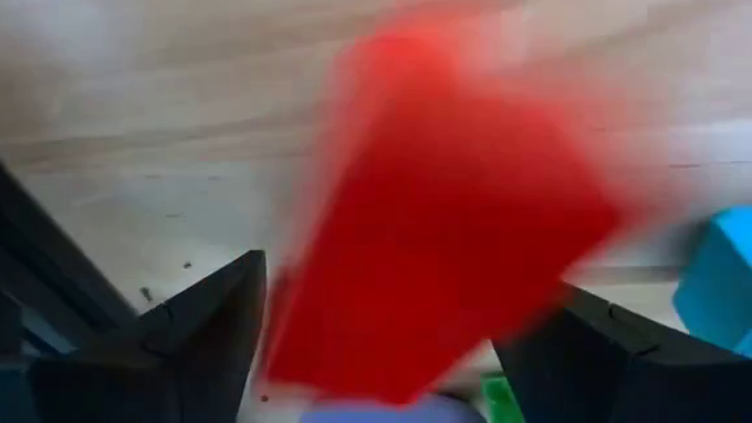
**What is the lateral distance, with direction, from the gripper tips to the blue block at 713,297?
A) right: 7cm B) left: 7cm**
A

